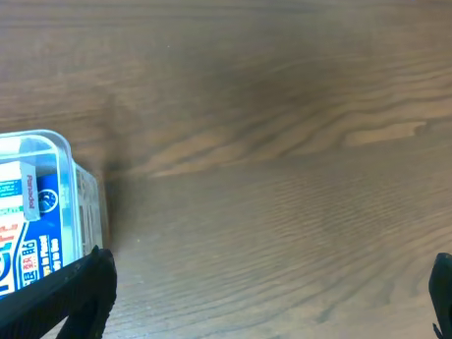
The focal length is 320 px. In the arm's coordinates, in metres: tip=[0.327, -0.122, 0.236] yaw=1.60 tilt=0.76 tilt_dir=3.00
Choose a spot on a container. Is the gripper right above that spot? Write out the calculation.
Container: pixel (37, 147)
Where the gripper would land: (234, 268)
Error right in the picture ≈ -0.169 m
Error up in the picture ≈ 0.094 m
Picture right, in the arm's axes = (cos(yaw), sin(yaw)) = (cos(1.60), sin(1.60)) = (-0.029, 1.000)
Picture up, in the arm's axes = (-sin(yaw), cos(yaw)) = (-1.000, -0.029)
Move = error right · picture right + error up · picture up = -0.169 · (-0.029, 1.000) + 0.094 · (-1.000, -0.029) = (-0.089, -0.172) m
Target = tip + move = (0.327, -0.122) + (-0.089, -0.172) = (0.238, -0.294) m
Length of the move = √((-0.089)² + (-0.172)²) = 0.194 m
Lined up (within 0.02 m)? 0.194 ≥ 0.02, so no
